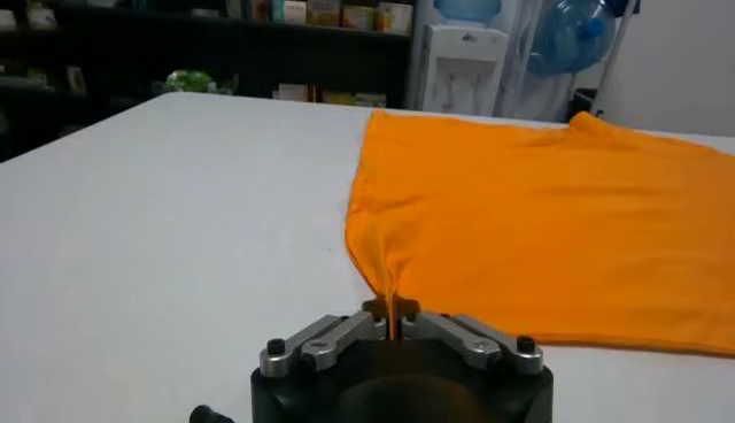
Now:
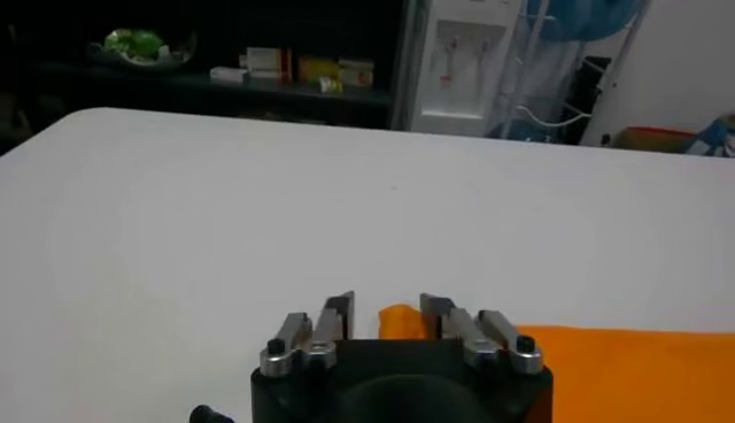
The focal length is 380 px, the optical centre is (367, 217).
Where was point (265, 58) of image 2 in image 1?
[294, 92]
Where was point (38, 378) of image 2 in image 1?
[168, 173]
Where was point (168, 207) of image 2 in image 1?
[225, 130]
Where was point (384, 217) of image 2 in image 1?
[354, 139]
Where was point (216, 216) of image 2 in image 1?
[253, 134]
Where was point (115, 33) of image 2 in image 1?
[175, 73]
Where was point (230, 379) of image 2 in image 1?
[258, 179]
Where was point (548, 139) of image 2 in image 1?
hidden
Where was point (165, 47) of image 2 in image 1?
[213, 84]
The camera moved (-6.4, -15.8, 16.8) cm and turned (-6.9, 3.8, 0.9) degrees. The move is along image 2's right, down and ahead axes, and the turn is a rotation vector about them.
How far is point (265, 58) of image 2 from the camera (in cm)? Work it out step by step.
Same point in image 1: (294, 92)
Lens distortion: small
Corrected for the turn = (294, 92) rotated by (6.9, -3.8, -0.9) degrees = (261, 38)
Shift in y = 38 - 58 = -20 px
Pixels from centre = 38 - 217 = -179 px
Depth = (focal length * move down - pixels from centre * move ahead) / shift = (380 * (-15.8) - (-179) * 16.8) / (-20) = (-6004 - (-3007.2)) / (-20) = -2996.8 / (-20) = 149.8 cm
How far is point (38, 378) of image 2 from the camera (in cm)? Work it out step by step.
Same point in image 1: (168, 173)
Lens distortion: small
Corrected for the turn = (168, 173) rotated by (6.9, -3.8, -0.9) degrees = (129, 127)
Shift in y = 127 - 378 = -251 px
Pixels from centre = 127 - 217 = -90 px
Depth = (focal length * move down - pixels from centre * move ahead) / shift = (380 * (-15.8) - (-90) * 16.8) / (-251) = (-6004 - (-1512)) / (-251) = -4492 / (-251) = 17.9 cm
